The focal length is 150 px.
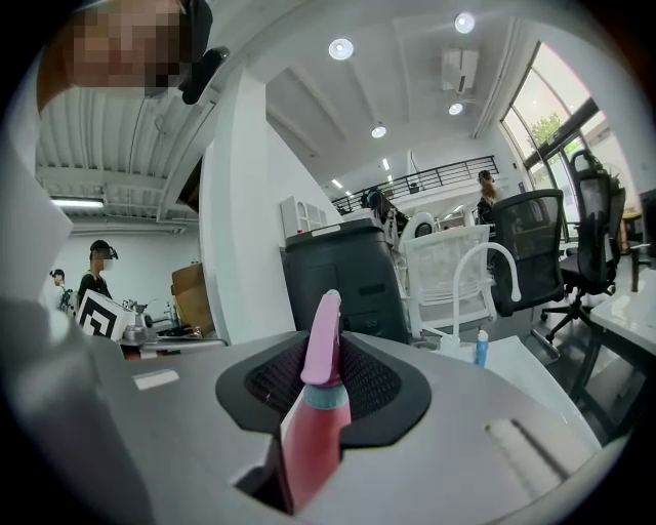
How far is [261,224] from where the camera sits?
0.656 m

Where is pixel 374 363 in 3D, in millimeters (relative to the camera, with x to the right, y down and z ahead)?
(24, 55, 69)

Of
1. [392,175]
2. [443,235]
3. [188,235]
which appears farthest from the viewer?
[392,175]

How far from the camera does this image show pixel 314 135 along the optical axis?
4.434 m

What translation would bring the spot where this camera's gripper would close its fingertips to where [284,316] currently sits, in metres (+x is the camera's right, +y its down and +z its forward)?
(-0.197, 0.220, 0.564)

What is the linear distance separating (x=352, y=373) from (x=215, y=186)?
84.6 cm

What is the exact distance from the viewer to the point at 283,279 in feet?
2.344

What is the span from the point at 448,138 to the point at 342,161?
13.151 ft

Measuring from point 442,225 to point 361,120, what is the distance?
443.0cm

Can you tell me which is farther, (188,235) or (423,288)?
(188,235)

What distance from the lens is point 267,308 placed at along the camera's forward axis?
1.953 feet

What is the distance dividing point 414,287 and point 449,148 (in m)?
6.353

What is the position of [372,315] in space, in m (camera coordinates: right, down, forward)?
(0.201, 0.268, 0.671)

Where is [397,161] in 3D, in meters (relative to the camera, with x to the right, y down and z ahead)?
(2.556, -3.579, 4.974)

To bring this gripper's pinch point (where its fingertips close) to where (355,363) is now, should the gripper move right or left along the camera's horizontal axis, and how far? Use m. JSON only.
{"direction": "right", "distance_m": 0.023}

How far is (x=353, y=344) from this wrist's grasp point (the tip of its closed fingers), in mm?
30

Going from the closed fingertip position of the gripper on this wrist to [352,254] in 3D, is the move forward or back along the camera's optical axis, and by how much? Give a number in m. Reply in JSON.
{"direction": "forward", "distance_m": 0.591}

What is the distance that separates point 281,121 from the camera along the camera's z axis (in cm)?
367.1

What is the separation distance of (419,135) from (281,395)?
21.847ft

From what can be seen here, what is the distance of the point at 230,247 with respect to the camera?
53.2 centimetres

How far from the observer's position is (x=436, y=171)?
172.19 inches

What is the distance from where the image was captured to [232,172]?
53.8 centimetres

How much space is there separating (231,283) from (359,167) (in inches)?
234.91

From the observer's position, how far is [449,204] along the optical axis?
435.1 cm

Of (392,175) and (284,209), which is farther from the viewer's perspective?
(392,175)

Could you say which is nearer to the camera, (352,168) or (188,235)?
(188,235)

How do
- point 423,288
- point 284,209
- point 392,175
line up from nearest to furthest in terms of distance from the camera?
point 423,288, point 284,209, point 392,175
